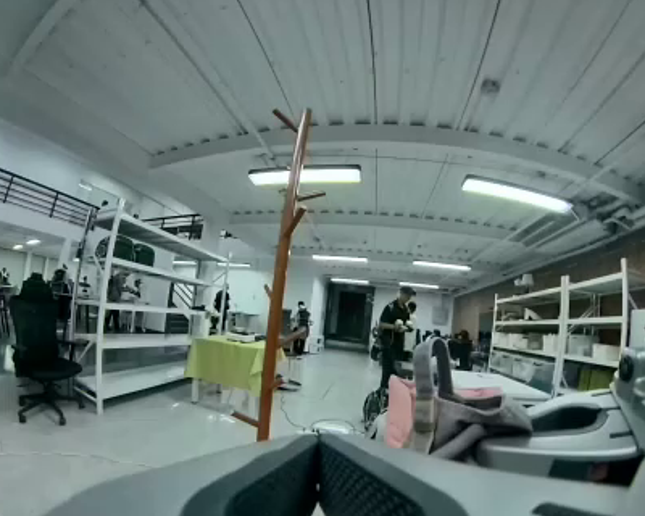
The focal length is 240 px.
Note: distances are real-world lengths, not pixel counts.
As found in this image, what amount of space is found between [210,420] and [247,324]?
3840 mm

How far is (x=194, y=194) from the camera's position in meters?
3.40

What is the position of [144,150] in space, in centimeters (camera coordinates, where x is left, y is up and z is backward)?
(202.9, 135.7, -246.2)

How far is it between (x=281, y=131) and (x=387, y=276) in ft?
12.28

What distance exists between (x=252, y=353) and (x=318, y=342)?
3567 mm

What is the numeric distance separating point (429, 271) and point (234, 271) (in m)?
4.57

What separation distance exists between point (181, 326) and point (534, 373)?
5.95 meters

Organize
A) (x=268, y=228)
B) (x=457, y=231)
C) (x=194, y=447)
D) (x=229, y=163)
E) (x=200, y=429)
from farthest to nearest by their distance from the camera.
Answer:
(x=268, y=228) → (x=457, y=231) → (x=229, y=163) → (x=200, y=429) → (x=194, y=447)

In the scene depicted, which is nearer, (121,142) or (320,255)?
(121,142)

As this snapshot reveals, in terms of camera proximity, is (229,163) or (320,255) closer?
(229,163)

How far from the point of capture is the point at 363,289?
5540 mm

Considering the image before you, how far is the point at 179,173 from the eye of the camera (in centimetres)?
293.4

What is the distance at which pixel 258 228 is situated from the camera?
4593mm

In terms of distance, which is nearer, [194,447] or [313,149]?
[194,447]

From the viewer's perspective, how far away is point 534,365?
2.40 metres

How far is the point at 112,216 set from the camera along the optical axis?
183.3 centimetres

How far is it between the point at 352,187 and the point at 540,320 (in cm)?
323.0

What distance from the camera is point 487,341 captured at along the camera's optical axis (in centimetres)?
447.5

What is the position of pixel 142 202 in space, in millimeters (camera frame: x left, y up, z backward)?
(5579, 2008, -6761)

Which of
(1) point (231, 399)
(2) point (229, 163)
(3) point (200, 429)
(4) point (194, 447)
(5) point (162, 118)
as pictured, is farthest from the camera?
(2) point (229, 163)

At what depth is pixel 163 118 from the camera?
6.696ft

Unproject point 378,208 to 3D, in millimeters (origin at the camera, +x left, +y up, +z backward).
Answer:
(-793, 719, -3533)

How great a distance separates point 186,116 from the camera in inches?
80.94
